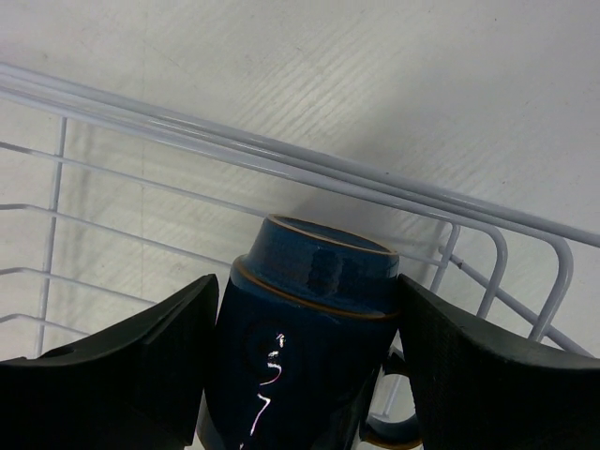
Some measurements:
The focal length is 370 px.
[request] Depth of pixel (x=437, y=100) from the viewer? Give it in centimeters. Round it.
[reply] around 17 cm
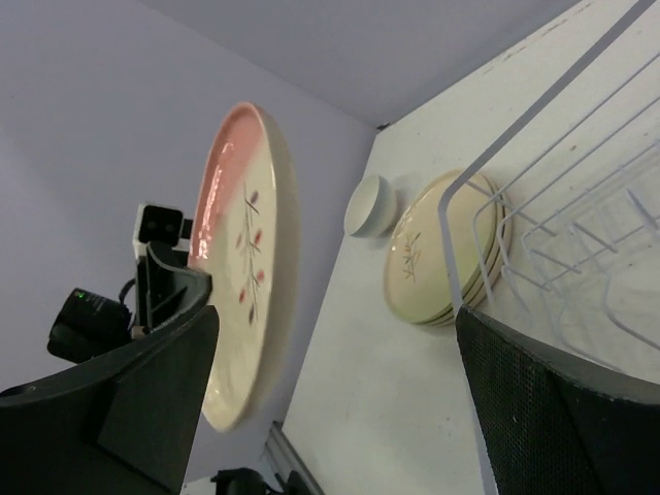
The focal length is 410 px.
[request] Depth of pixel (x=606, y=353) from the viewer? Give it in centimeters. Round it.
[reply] around 31 cm
